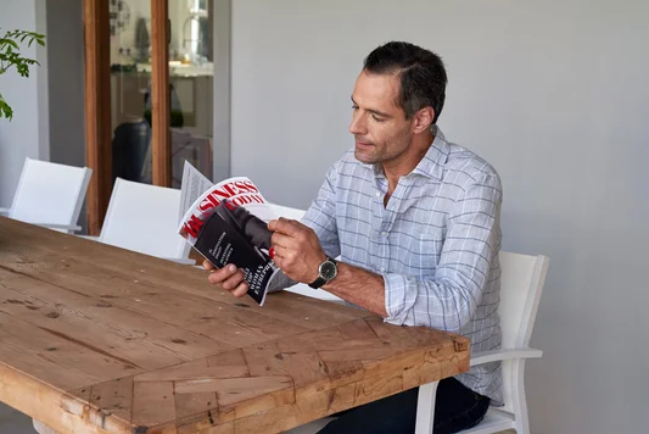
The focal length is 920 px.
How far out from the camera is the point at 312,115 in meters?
3.94

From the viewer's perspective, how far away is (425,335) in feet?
5.75

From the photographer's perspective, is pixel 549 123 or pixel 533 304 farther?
pixel 549 123

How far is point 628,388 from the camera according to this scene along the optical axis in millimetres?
2945

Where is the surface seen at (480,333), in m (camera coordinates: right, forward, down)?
(0.36, 2.09, 0.27)

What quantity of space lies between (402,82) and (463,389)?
711mm

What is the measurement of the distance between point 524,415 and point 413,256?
0.45 m

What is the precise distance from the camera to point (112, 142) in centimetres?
557

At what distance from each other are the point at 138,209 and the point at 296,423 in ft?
5.88

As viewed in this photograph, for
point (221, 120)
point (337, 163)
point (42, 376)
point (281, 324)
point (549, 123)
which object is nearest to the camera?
point (42, 376)

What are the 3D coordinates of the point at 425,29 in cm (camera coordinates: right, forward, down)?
(38, 343, -70)

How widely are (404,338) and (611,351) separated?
1.48 m

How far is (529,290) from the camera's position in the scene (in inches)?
84.2

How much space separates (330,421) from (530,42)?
5.30 feet

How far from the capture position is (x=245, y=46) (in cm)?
424

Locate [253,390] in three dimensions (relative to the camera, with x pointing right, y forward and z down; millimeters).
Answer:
(-110, 1427, 270)

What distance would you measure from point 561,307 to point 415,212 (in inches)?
45.8

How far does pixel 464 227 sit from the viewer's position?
1.94 metres

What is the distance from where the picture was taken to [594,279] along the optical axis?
9.76 feet

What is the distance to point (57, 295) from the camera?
2032mm

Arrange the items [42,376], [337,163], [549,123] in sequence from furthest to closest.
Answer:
1. [549,123]
2. [337,163]
3. [42,376]

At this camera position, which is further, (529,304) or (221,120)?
(221,120)

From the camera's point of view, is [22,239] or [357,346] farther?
[22,239]
